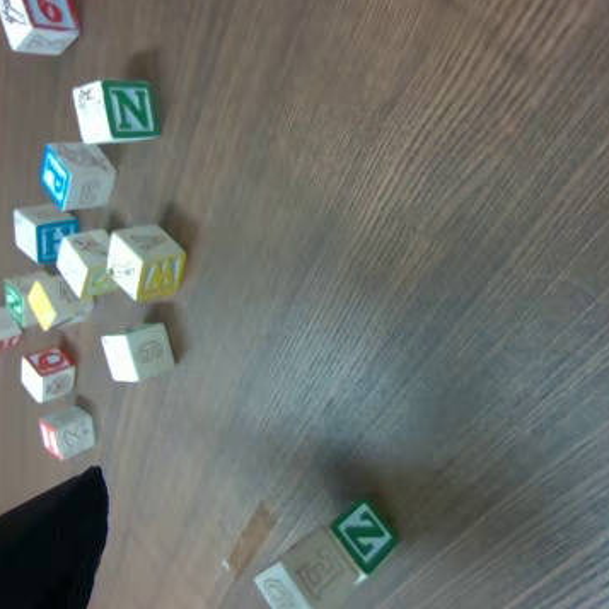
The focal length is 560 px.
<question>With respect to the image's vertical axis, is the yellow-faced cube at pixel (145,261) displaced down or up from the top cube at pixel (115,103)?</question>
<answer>down</answer>
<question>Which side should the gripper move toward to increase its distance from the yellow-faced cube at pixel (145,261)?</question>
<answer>right</answer>
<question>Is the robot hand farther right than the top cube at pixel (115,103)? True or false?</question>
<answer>true</answer>
